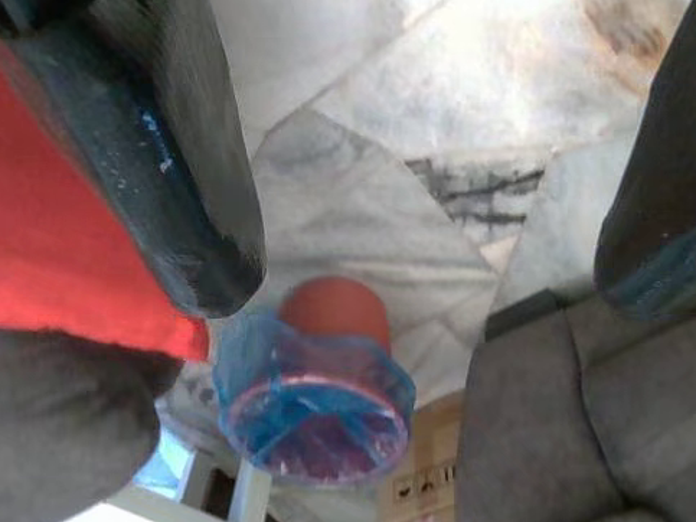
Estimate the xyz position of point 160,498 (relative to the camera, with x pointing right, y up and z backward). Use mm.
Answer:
(-305, -387, -922)

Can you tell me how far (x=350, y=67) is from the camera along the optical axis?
0.779m

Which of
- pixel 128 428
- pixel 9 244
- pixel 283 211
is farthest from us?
pixel 283 211

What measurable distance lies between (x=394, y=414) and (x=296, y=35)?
531 mm

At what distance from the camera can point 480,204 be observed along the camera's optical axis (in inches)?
34.68

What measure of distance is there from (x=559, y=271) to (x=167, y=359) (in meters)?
0.679

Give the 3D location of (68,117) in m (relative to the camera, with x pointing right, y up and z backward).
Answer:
(-0.027, 0.014, -0.058)

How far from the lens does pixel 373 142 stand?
2.757 feet

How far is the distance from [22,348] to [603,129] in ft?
2.432

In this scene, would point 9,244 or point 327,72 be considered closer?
point 9,244

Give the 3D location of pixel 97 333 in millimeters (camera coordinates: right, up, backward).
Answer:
(-158, -47, -367)

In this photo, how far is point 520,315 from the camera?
3.146 ft

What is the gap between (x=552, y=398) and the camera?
76.7 centimetres

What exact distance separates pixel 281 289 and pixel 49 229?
69.6 cm

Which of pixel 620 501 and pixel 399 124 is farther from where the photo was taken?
pixel 399 124

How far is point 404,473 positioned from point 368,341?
41.0cm

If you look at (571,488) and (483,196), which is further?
(483,196)

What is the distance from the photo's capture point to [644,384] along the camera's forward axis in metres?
0.662

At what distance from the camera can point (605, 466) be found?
2.151ft

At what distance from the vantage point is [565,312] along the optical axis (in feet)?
2.873

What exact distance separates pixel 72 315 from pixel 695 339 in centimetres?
66.4

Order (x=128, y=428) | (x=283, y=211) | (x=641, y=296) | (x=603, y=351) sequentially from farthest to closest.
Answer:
(x=283, y=211) → (x=603, y=351) → (x=128, y=428) → (x=641, y=296)

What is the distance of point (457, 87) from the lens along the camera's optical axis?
2.553 feet
